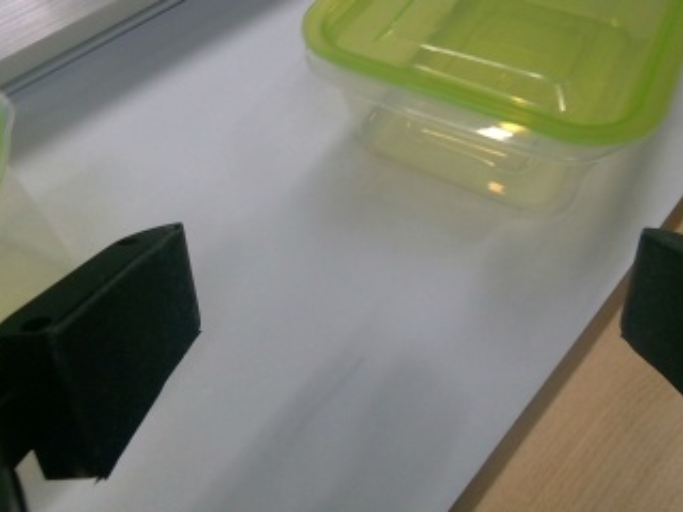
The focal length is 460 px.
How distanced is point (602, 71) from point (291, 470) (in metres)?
0.205

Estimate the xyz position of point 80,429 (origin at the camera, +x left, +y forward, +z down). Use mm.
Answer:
(36, 67, 24)

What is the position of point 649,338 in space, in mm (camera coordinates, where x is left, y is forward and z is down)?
(-59, 84, 16)

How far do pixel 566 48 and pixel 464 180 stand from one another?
96mm

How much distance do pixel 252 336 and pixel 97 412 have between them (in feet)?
0.265

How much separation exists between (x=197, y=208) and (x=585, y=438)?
157mm

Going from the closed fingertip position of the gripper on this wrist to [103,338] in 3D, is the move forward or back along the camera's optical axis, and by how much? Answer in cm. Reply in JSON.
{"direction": "back", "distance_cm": 3.5}

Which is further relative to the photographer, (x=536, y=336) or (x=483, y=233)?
(x=483, y=233)

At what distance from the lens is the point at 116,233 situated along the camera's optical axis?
17.7 cm

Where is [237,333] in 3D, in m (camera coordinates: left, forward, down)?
(0.033, 0.152, 0.025)

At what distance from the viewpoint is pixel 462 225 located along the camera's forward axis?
0.165 m

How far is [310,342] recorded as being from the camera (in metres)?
0.148

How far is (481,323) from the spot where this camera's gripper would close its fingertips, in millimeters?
56

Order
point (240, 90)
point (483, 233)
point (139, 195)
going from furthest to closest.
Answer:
point (240, 90)
point (139, 195)
point (483, 233)

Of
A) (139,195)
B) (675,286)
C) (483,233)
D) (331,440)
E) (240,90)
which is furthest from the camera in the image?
(240,90)

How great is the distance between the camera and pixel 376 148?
187mm

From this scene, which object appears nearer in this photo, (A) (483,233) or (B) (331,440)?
(B) (331,440)

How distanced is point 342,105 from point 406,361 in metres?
0.117

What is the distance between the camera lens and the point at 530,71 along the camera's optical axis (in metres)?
0.203

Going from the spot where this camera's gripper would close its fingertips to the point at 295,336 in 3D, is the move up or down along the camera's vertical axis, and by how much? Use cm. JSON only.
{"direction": "down", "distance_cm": 3.0}

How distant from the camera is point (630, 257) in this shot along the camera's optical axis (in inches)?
5.98

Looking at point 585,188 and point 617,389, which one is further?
point 585,188

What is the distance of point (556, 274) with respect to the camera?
15.1 cm

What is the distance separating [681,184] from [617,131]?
0.079m

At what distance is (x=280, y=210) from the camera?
0.577 feet

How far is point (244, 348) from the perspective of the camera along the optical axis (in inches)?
5.86

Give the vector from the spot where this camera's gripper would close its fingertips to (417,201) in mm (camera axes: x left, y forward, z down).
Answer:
(-15, 65, -16)
